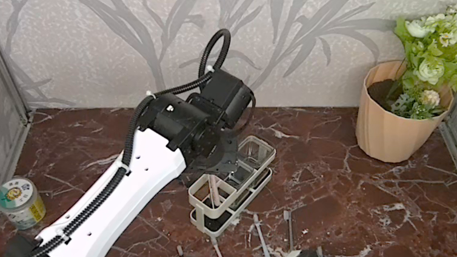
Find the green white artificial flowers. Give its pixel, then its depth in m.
(440, 62), 0.933 m
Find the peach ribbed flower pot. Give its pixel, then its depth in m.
(382, 132), 1.022 m
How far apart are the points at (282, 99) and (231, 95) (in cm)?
68.1
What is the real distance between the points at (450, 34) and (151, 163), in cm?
74.0
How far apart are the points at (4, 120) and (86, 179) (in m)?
0.308
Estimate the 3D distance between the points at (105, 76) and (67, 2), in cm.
22.3
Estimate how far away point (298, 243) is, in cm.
97.6
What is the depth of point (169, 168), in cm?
52.2
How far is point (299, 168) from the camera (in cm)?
111.2
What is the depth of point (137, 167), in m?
0.504
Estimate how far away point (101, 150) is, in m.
1.158
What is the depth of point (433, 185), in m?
1.074
